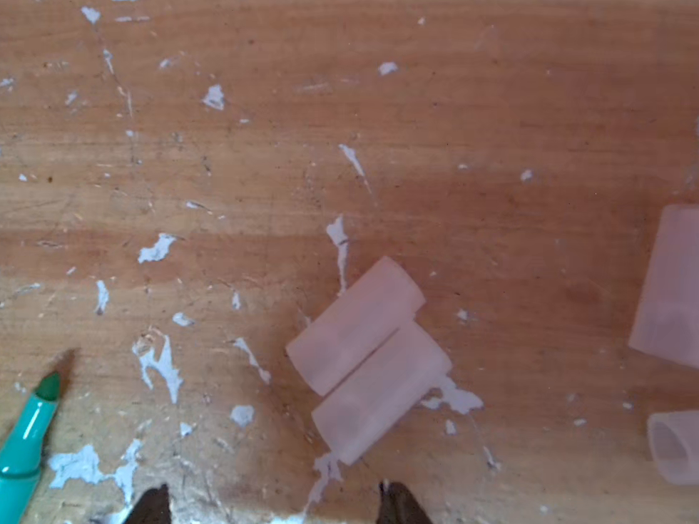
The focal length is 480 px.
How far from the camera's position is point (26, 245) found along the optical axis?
0.426ft

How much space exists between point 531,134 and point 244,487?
121 mm

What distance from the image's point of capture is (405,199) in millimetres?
138

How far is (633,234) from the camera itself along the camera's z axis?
0.465ft

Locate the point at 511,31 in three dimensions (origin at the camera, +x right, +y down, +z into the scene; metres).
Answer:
(0.044, -0.061, 0.141)

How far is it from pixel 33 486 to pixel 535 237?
0.152 m

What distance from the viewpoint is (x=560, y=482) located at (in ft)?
0.454

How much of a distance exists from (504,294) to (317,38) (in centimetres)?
8.6

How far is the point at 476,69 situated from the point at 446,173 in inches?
1.14

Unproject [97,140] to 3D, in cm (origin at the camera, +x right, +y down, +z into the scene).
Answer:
(-7.6, -3.4, 13.2)

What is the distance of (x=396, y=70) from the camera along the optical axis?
139 mm

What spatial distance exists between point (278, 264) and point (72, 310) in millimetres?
62

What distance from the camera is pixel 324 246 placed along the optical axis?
0.136m

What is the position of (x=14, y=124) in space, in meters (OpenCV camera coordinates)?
(-0.102, -0.039, 0.131)

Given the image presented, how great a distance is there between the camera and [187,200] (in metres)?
0.134

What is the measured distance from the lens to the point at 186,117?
0.134 m

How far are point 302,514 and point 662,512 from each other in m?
0.093

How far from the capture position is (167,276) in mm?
133
